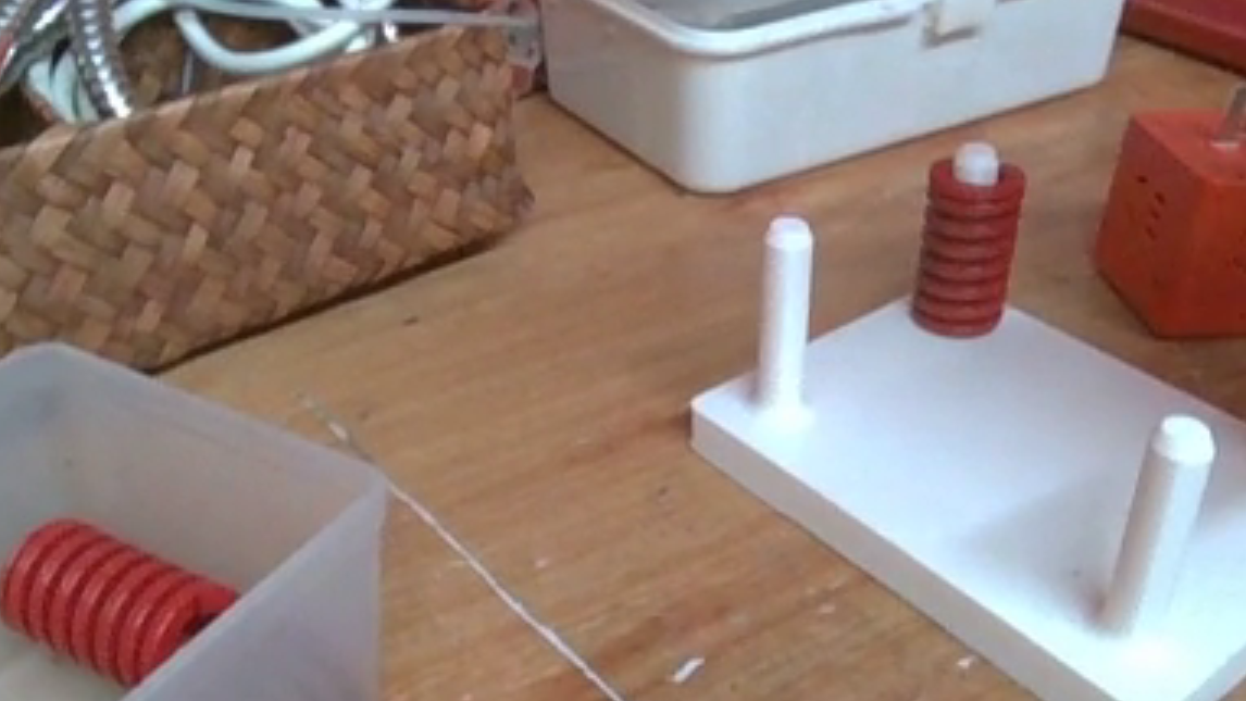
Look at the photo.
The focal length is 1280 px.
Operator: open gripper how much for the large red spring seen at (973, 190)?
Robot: 2.7 centimeters.
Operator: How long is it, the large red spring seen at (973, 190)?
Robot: 5.9 centimeters.
